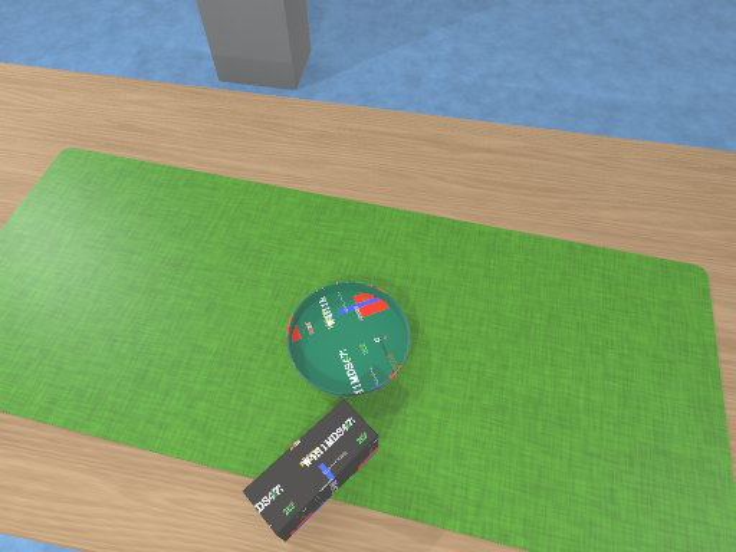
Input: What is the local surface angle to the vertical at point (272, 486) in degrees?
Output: 90 degrees.
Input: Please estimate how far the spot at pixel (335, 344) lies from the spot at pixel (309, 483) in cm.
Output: 13.1 centimeters.
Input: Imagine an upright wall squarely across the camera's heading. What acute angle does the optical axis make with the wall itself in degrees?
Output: 32 degrees.
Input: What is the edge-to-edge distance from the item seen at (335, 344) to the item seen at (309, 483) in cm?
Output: 1.4 centimeters.
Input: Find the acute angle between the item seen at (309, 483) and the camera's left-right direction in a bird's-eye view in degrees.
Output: 44 degrees.
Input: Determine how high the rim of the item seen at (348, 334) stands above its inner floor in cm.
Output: 1.3 centimeters.
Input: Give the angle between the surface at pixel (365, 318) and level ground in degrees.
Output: 0 degrees.
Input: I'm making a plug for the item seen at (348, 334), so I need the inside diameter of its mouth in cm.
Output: 10.4 centimeters.
